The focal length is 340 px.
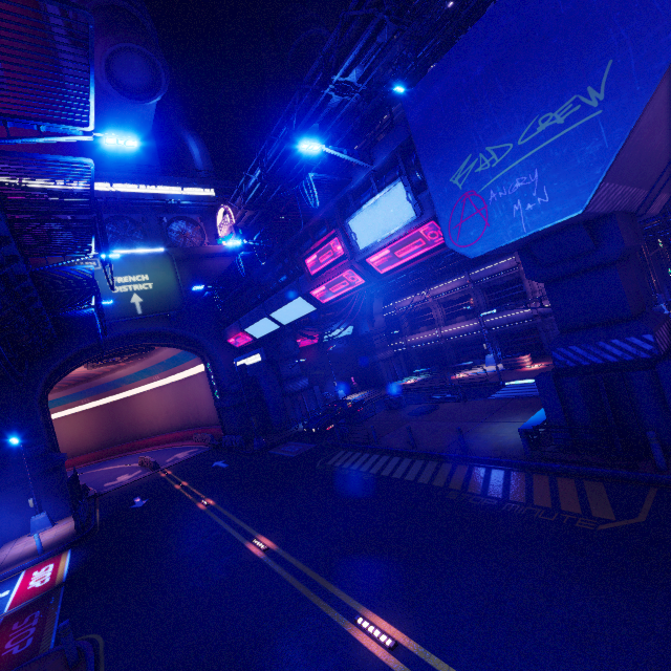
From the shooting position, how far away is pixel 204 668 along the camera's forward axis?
7.50m

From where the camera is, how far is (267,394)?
99.3 feet

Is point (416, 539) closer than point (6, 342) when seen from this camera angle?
Yes

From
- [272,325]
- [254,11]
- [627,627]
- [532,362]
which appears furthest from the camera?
[254,11]

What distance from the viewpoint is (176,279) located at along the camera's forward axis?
97.3ft

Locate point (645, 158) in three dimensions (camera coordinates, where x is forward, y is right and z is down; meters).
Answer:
(9.38, 8.66, -4.94)

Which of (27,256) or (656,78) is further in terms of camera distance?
(27,256)

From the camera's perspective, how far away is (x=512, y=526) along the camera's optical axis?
9.13 meters

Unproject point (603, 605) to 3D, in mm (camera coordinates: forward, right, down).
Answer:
(6273, 5009, 5048)

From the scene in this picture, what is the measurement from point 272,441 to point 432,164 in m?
22.9

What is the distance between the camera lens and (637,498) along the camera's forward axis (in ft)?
28.9

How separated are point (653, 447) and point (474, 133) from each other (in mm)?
10314

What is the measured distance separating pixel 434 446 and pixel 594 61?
1430cm

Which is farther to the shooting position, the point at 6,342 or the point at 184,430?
the point at 184,430

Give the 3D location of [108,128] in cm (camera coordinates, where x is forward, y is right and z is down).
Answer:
(3778, -2556, -2332)

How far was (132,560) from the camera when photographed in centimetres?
1384

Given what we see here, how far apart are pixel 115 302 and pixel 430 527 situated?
2749cm

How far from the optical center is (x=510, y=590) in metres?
7.17

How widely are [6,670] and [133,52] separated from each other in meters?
38.2

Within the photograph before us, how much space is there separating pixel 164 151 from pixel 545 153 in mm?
53078

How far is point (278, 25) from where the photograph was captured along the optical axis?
151 feet

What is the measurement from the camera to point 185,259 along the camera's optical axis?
31.1m

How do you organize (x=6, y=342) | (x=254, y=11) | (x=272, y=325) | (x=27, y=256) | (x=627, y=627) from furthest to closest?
(x=254, y=11), (x=272, y=325), (x=6, y=342), (x=27, y=256), (x=627, y=627)
